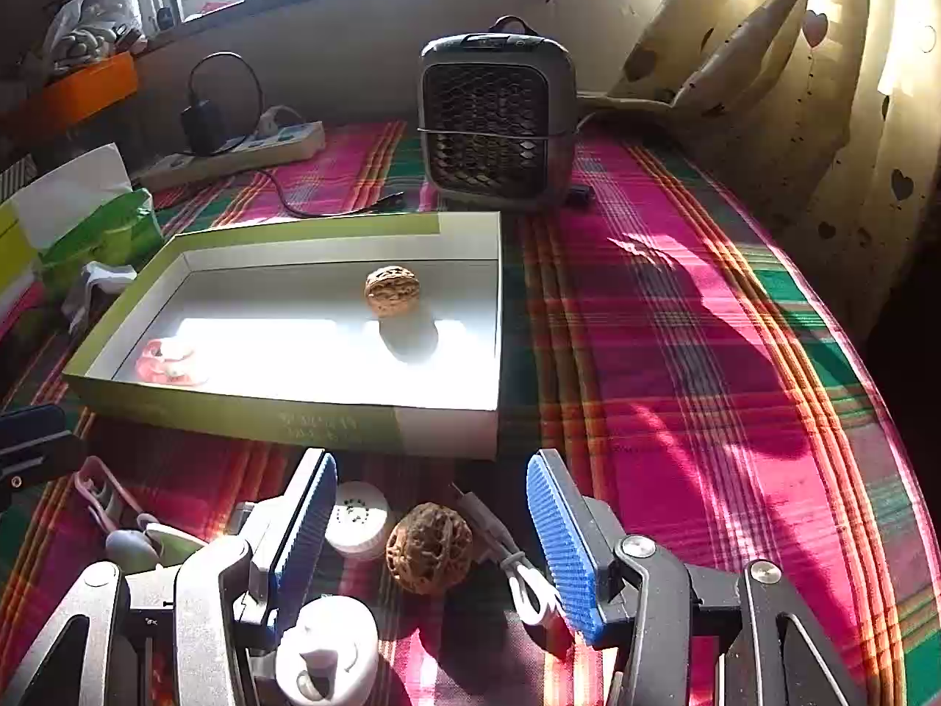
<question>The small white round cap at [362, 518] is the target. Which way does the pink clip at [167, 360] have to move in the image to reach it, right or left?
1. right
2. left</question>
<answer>1</answer>
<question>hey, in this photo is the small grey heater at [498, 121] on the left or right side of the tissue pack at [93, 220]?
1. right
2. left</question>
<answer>1</answer>
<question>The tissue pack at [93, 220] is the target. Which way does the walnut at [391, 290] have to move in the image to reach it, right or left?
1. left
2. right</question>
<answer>1</answer>
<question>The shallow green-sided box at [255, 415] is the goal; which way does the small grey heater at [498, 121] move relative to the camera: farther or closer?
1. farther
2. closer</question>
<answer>2</answer>
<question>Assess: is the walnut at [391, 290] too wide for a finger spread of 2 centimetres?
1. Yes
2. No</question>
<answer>1</answer>
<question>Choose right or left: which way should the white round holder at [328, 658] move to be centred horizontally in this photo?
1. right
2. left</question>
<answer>1</answer>
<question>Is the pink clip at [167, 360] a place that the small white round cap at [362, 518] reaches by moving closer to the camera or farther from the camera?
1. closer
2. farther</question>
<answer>2</answer>
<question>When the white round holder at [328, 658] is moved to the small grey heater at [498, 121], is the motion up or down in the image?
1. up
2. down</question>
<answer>1</answer>
